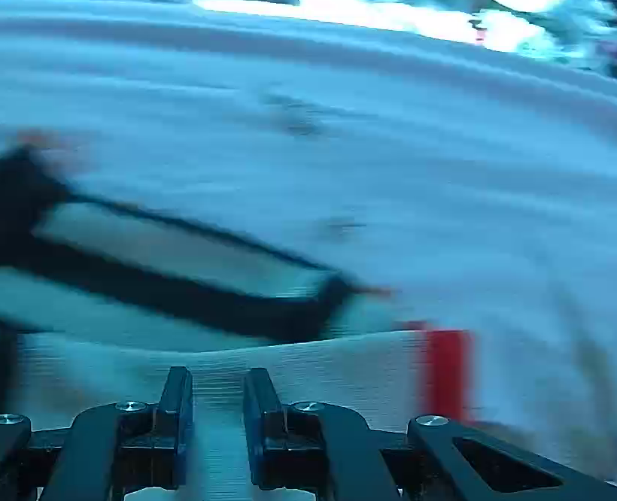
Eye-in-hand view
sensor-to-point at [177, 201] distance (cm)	23.9
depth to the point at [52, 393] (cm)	15.5
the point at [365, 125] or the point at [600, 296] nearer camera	point at [600, 296]
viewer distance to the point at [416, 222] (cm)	24.6
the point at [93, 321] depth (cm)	18.6
